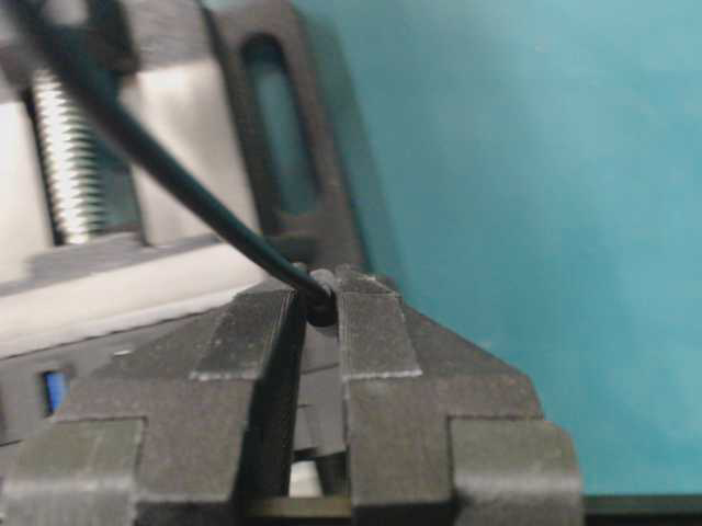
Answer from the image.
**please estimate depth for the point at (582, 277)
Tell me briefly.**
Looks like 10.0 in.

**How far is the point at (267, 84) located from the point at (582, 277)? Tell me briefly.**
Roughly 5.3 in.

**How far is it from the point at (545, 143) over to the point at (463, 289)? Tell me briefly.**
roughly 2.5 in

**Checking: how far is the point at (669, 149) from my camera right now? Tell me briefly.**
The depth is 10.3 in.

